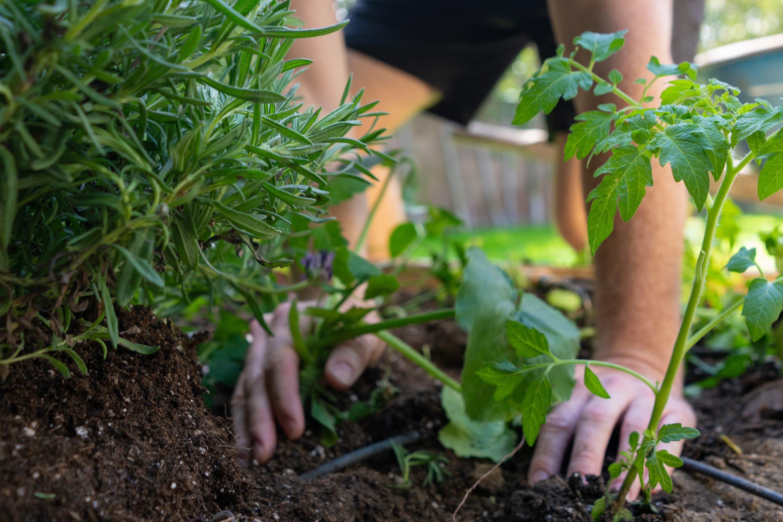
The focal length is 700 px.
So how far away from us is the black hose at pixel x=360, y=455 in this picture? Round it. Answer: 64 cm
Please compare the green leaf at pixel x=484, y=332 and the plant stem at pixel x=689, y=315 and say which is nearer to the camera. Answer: the plant stem
